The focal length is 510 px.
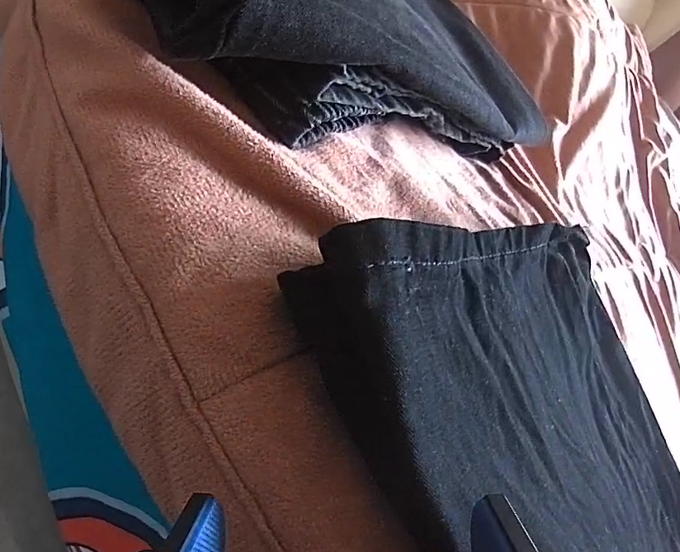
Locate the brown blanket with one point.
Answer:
(191,260)

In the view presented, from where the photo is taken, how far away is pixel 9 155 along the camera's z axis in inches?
6.32

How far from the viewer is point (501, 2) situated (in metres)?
0.49

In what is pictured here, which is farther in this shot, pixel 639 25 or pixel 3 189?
pixel 639 25

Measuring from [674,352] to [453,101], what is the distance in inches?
17.50

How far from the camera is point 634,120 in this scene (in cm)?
69.1

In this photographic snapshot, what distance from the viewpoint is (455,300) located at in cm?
17.7

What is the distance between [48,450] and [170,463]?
14.2 cm

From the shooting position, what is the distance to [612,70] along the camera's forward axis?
0.57 m

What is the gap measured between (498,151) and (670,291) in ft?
1.34

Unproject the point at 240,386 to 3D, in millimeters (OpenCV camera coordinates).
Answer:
(-27, 29, 131)

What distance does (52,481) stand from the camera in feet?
0.71

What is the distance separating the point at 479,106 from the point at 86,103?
190 millimetres

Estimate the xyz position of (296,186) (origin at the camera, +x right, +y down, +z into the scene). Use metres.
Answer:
(-0.014, -0.030, 0.167)

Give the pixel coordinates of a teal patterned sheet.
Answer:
[67, 425]

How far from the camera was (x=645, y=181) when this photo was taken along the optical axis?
2.219 feet

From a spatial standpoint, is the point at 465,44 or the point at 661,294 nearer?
the point at 465,44

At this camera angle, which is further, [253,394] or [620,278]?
[620,278]

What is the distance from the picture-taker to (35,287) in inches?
8.58
